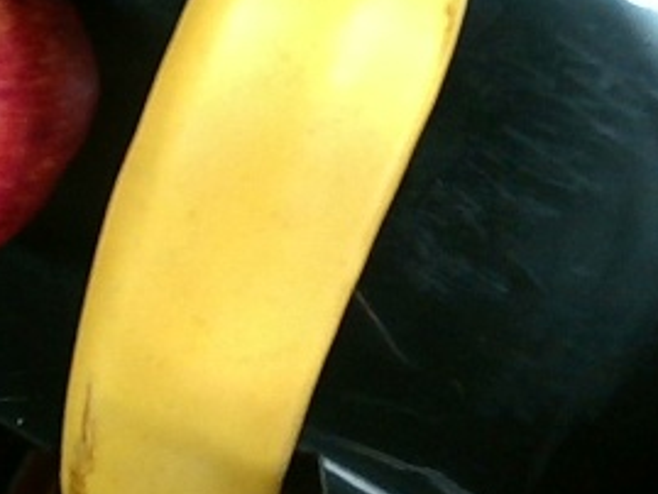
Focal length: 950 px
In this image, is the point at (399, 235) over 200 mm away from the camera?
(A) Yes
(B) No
(A) Yes

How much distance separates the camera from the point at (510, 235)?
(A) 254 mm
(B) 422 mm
(A) 254 mm

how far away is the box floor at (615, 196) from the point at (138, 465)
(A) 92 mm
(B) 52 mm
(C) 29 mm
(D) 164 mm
(D) 164 mm

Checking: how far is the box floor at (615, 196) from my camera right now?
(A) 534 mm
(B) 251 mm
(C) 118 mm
(B) 251 mm

